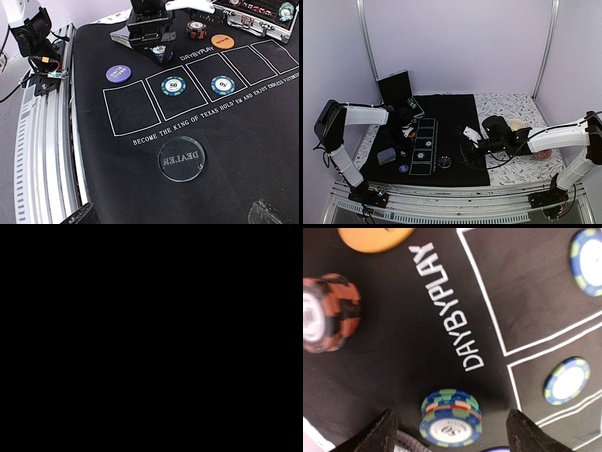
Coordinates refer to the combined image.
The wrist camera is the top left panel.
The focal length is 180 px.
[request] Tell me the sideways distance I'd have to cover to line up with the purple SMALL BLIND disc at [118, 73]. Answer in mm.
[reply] left by 97 millimeters
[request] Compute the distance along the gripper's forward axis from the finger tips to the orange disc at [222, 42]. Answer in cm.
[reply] 31.7 centimeters
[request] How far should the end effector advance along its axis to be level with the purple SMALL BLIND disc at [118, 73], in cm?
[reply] 26.2 centimeters
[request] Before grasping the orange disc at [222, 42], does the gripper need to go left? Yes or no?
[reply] no
